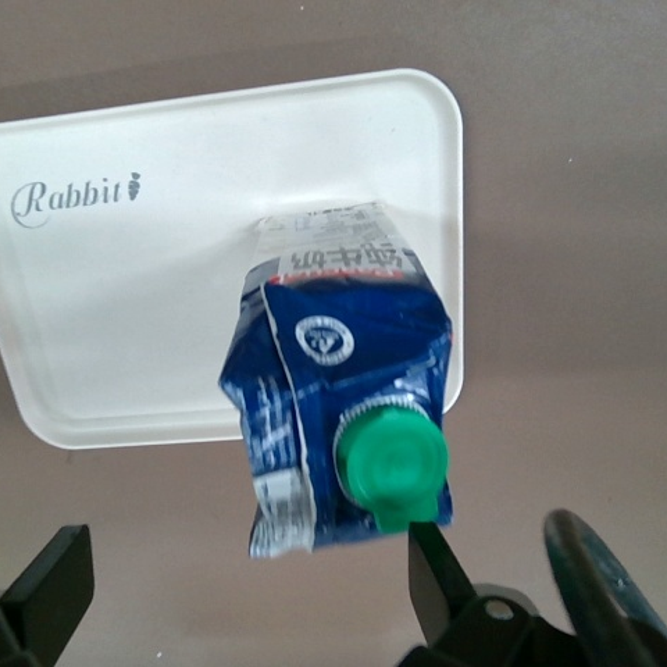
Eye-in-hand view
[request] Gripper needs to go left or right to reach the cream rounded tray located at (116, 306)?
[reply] left
